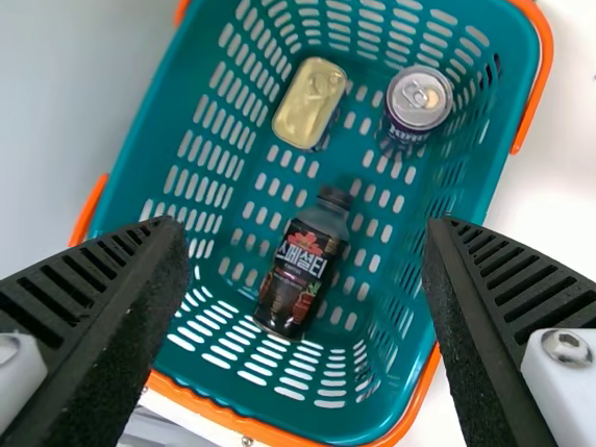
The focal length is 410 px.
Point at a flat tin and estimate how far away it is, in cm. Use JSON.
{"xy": [311, 104], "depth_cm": 44.7}
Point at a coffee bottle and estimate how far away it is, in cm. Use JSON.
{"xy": [300, 273], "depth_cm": 40.9}
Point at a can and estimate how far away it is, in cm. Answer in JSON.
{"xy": [419, 98], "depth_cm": 33.6}
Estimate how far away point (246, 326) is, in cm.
42.6
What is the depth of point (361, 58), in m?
0.482
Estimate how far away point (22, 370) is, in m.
0.061
